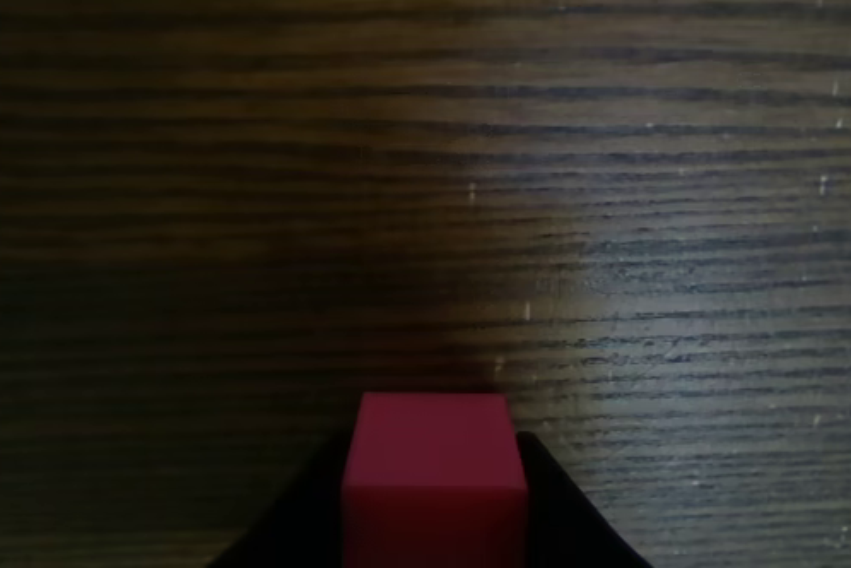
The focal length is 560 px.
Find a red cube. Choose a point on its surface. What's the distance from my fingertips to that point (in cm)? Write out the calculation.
Where the fingertips would meet: pixel (428, 466), depth: about 9.6 cm
Red cube: pixel (433, 491), depth: about 7.3 cm
Forward = object depth - fingertip depth = 7.3 - 9.6 = -2.3 cm
Right of the fingertips: about 0.1 cm
Down from the fingertips: about -0.5 cm
Distance = sqrt(forward^2 + right^2 + down^2) = sqrt((-2.3)^2 + 0.1^2 + (-0.5)^2) = 2.4 cm
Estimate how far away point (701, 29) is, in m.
0.088
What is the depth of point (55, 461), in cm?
10.3
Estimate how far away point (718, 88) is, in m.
0.090
